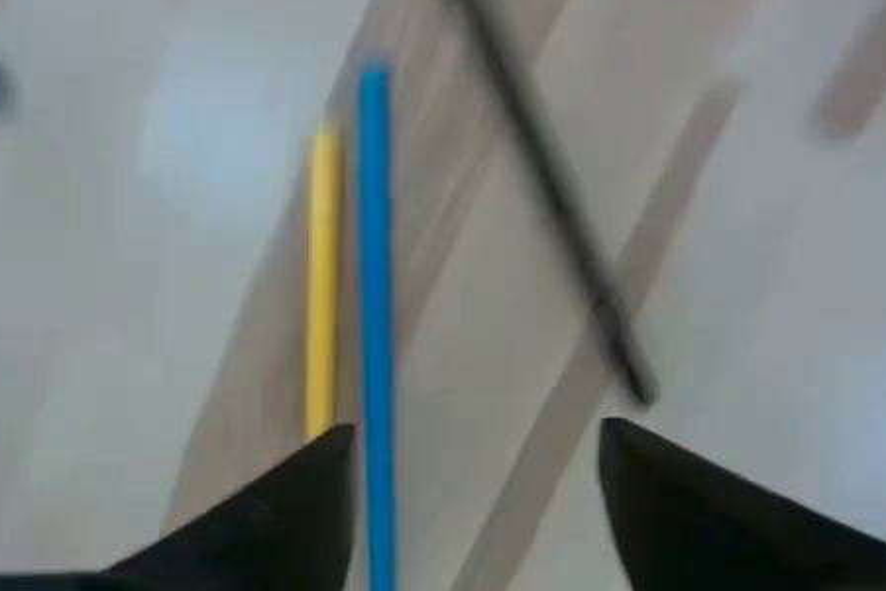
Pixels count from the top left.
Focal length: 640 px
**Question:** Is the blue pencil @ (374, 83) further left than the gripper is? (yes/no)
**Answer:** Yes

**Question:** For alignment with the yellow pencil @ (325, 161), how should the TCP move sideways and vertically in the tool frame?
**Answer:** Left 1.3 in, up 1.6 in

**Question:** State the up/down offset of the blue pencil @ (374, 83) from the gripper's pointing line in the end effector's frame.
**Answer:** Up 2.4 in

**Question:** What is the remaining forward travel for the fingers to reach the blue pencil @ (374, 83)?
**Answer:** 3.0 in

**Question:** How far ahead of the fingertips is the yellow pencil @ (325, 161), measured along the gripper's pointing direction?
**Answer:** 2.9 in

